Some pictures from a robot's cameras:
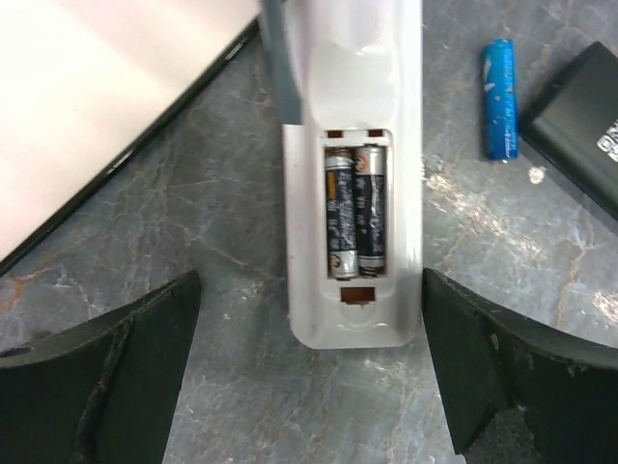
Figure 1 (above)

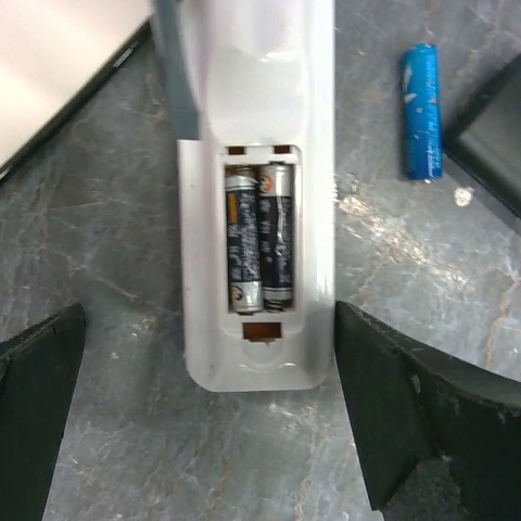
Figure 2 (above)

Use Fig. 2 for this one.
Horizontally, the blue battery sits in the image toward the right.
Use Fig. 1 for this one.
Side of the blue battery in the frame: right.
